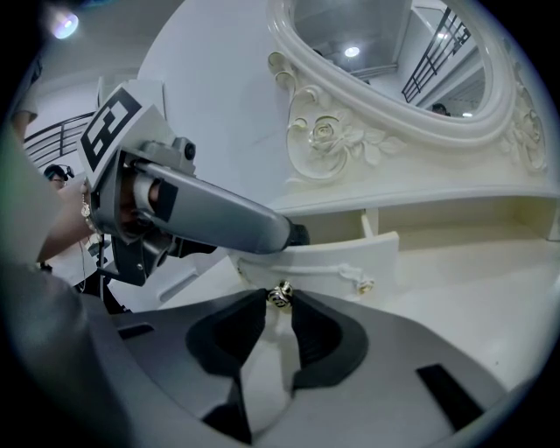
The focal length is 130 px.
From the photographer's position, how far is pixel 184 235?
2.41 inches

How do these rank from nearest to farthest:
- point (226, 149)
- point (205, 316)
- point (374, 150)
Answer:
point (205, 316), point (374, 150), point (226, 149)

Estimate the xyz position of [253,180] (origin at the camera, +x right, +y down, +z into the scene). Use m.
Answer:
(-0.088, -0.134, 0.385)

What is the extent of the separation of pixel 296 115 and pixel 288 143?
0.061m

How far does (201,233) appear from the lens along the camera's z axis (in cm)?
6.2

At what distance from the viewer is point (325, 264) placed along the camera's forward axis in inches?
3.83

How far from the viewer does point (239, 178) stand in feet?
1.350

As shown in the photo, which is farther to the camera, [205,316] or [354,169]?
[354,169]

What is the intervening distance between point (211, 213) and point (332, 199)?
0.118m

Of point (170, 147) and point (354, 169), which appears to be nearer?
point (170, 147)

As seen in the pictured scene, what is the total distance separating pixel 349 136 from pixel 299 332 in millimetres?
278

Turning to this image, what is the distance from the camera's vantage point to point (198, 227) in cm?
6.1

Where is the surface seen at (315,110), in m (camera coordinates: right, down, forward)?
(0.062, -0.213, 0.197)

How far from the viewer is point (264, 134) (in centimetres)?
30.9

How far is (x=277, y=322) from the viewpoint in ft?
0.384

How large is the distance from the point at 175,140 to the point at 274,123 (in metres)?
0.271

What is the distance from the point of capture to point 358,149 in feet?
0.634
